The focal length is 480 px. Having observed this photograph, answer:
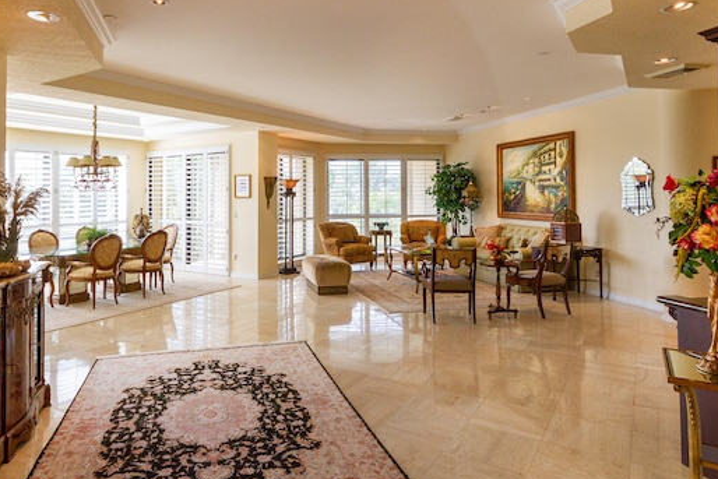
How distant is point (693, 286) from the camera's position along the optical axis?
575 centimetres

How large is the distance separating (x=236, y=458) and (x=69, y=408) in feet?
4.84

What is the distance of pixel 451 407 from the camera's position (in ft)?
11.1

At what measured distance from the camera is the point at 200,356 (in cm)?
442

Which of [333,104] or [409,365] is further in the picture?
[333,104]

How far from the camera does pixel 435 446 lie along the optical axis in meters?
2.84

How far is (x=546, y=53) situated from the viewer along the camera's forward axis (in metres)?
5.14

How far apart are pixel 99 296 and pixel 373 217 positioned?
19.8 feet

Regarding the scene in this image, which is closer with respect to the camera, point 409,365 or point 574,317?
point 409,365

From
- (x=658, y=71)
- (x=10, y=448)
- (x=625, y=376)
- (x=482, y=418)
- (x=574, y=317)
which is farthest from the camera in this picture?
(x=574, y=317)

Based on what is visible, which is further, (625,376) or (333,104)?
(333,104)

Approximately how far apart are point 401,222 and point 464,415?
8191mm

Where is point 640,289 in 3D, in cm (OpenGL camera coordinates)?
(382, -68, -674)

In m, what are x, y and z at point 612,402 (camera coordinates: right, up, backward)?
(1.79, -1.15, -3.49)

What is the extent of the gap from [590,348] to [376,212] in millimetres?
6956

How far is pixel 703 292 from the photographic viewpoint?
5.82m

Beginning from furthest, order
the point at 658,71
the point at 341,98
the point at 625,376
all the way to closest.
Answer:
the point at 341,98 → the point at 658,71 → the point at 625,376

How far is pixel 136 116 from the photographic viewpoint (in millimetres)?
9329

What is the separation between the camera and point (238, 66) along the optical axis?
538 cm

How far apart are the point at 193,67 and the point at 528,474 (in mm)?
5062

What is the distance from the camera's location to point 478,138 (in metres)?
10.2

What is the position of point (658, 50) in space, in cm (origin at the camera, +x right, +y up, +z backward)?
(251, 158, -415)

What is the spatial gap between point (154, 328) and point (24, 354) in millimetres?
2586
